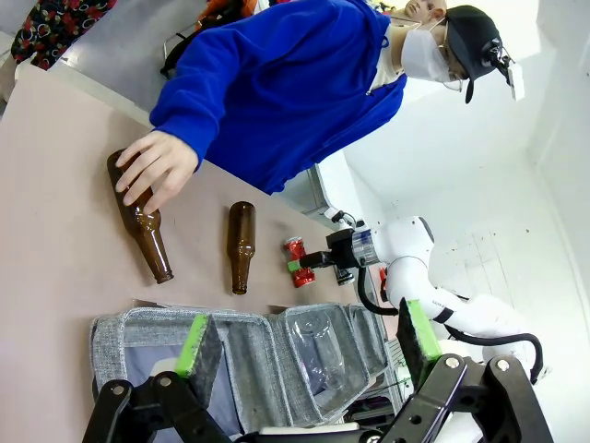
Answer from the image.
Seen from the camera, point (167, 28) lies at a depth of 212 cm.
Taking depth into account, point (167, 28) and point (190, 199) are 227 cm apart.
Along the camera's viewing axis, point (180, 32) is 221 cm out.
Point (486, 275) lies at roughly 303 cm from the camera.
